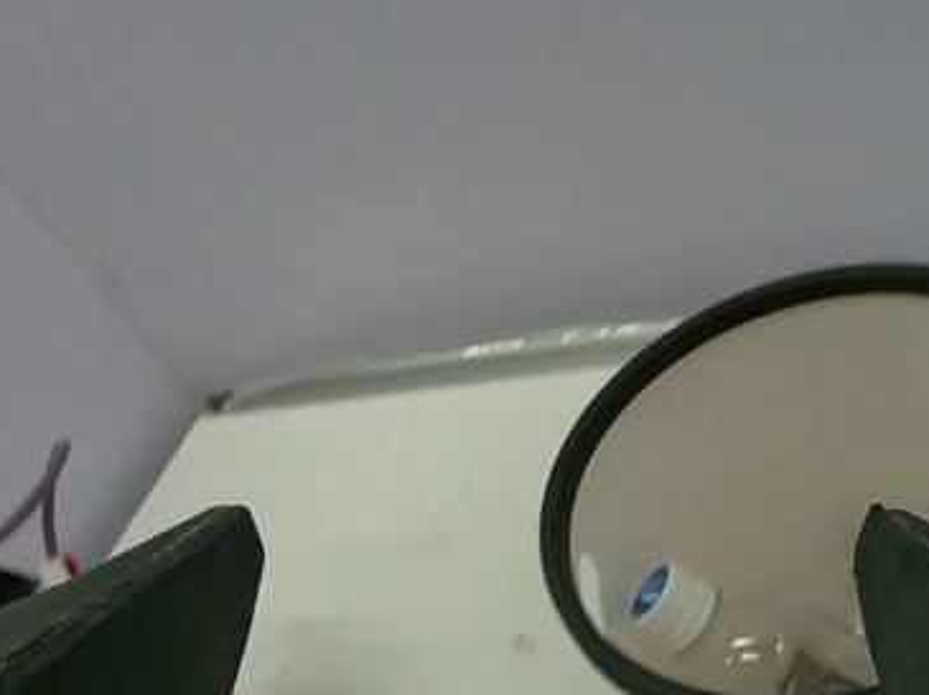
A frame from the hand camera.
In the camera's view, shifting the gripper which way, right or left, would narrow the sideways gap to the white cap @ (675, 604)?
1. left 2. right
2

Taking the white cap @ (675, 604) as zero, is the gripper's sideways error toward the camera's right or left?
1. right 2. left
2

